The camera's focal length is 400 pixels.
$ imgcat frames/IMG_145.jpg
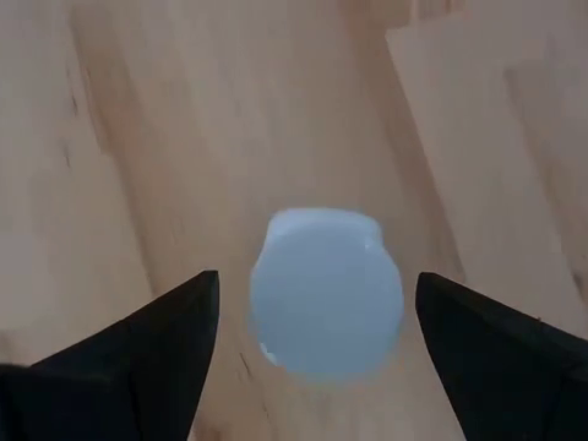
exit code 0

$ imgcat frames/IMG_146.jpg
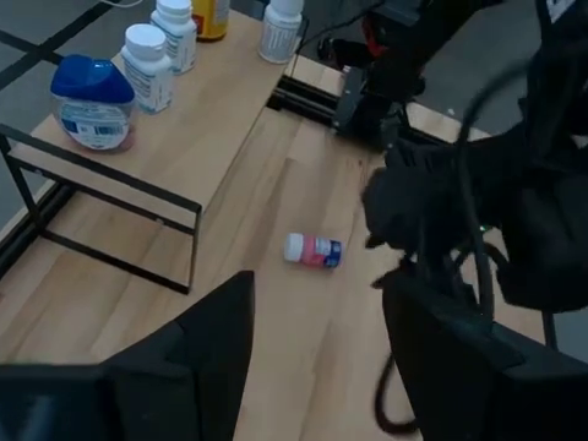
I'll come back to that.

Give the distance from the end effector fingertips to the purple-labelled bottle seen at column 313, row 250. 442 mm
